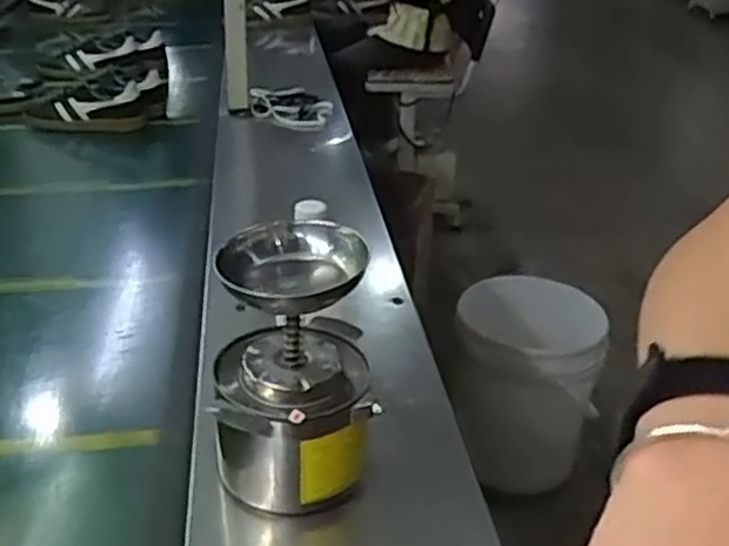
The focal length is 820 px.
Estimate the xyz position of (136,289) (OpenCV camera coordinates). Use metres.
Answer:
(-0.326, 0.024, 1.154)

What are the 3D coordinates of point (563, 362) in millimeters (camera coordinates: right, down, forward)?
(391, 176, 1667)

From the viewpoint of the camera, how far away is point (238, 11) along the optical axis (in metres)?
1.950

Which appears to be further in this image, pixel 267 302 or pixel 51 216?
pixel 51 216

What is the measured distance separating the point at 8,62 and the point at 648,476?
2805 millimetres

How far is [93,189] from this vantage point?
1477 mm

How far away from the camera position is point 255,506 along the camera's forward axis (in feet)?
2.427

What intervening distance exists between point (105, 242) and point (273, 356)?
0.869 metres

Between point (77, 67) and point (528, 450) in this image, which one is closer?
point (528, 450)

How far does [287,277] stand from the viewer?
2.324 feet

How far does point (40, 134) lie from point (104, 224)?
548 millimetres

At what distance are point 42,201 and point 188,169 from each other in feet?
1.966

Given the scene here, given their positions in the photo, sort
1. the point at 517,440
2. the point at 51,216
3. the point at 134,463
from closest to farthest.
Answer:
the point at 134,463 → the point at 51,216 → the point at 517,440

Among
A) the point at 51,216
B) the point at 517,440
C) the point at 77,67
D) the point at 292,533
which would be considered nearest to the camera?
the point at 292,533

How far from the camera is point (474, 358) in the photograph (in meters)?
1.751

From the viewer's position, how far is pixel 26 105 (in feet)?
6.459

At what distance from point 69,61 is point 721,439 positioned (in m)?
2.431

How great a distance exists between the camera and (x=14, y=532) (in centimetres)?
71.7

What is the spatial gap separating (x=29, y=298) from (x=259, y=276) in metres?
0.568

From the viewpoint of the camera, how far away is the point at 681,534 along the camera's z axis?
249 millimetres

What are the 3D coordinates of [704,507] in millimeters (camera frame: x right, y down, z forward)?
(101, 70, 257)

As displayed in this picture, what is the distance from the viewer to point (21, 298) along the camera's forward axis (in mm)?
1132

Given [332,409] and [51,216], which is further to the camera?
[51,216]
